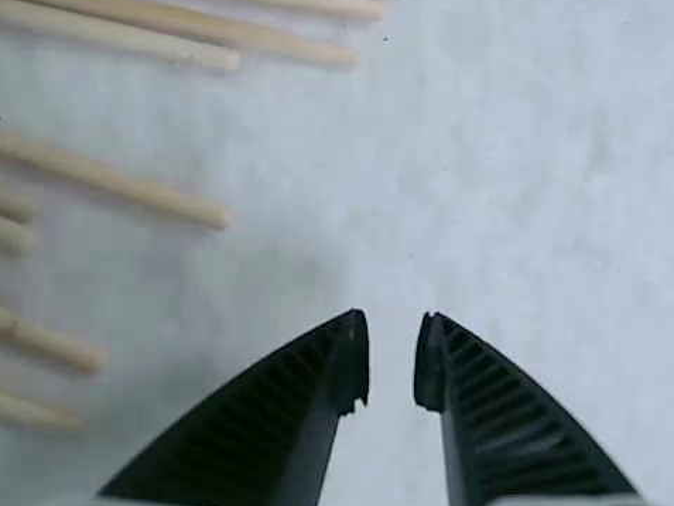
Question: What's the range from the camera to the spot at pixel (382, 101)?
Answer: approx. 21.7 centimeters

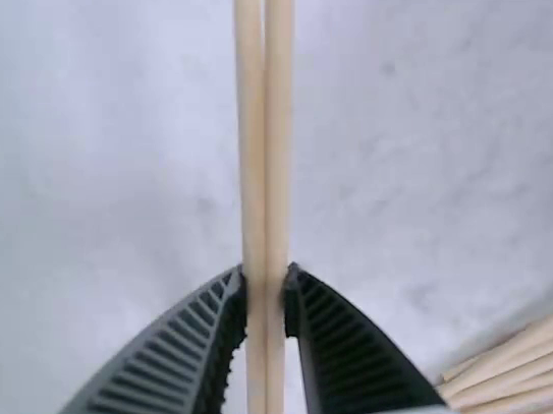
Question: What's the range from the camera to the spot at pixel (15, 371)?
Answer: approx. 22.8 centimeters

